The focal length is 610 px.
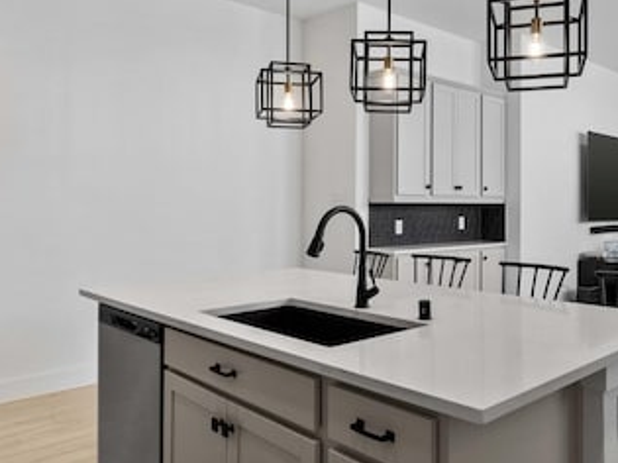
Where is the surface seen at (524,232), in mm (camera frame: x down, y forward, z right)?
(7, 5908, 2174)

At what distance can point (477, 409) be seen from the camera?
1.16m

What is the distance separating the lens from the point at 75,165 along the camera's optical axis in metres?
4.23

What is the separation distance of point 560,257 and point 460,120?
7.63ft

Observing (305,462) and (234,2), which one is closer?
(305,462)

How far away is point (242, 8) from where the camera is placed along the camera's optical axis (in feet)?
16.2

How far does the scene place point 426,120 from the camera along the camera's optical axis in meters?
4.92

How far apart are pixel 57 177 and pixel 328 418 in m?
3.22

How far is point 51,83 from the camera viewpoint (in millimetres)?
4116

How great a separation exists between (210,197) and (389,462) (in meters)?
3.65

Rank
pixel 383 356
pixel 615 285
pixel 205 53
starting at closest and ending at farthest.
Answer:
1. pixel 383 356
2. pixel 205 53
3. pixel 615 285

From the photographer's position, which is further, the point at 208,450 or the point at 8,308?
the point at 8,308

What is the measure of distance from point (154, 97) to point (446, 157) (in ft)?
7.86

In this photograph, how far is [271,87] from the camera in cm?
318

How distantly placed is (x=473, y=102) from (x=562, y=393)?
13.8ft

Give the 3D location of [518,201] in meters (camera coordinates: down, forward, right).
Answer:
(-0.31, 5.87, 2.10)

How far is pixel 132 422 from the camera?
2486 millimetres

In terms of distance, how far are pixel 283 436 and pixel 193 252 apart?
3.20 metres

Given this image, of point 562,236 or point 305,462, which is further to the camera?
point 562,236

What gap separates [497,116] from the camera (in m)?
5.64

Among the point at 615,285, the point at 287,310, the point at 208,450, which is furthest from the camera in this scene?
the point at 615,285

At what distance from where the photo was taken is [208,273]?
486 centimetres

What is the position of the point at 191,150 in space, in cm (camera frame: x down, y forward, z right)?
(-62, 471, -87)
